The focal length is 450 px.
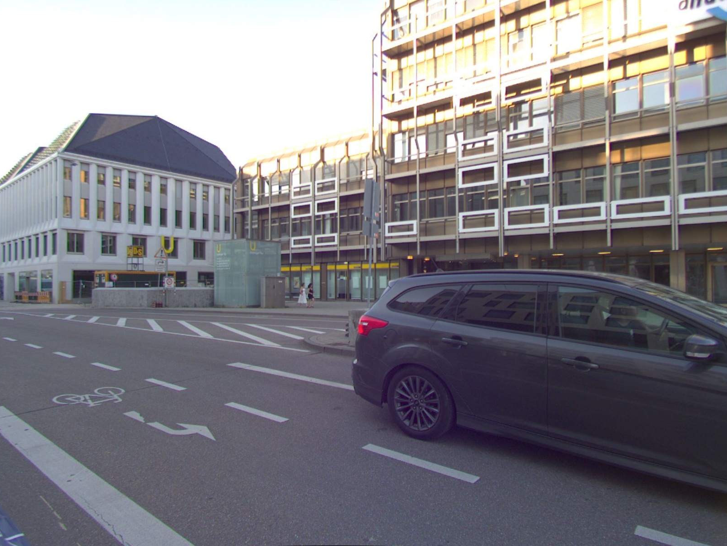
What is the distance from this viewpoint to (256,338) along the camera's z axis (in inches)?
430

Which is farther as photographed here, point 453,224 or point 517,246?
point 453,224

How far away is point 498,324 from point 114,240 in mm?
46833

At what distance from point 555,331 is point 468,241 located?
78.9 feet

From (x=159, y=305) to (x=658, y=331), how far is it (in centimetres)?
2554

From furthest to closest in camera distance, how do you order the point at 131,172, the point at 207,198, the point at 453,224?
the point at 207,198, the point at 131,172, the point at 453,224

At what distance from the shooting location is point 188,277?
1916 inches

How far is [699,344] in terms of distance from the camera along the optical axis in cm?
270

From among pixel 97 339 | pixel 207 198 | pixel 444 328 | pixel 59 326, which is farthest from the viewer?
pixel 207 198

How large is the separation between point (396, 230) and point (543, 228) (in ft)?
30.2

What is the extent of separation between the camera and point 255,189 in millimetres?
44388

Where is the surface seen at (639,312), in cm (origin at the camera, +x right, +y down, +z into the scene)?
(231, 32, 395)

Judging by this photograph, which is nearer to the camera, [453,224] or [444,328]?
[444,328]

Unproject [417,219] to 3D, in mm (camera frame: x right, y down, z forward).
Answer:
(3779, -3704, 32400)

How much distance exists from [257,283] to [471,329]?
24.9 metres

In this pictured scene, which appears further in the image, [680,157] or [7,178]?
[7,178]

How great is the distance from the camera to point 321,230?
132 ft

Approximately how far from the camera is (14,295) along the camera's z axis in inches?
1954

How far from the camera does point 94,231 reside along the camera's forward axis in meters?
41.1

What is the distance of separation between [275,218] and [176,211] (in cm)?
1490

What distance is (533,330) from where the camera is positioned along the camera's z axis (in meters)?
3.57

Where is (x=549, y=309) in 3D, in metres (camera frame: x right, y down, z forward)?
(1.38, 0.26, 3.48)

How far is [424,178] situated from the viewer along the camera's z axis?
28.6m
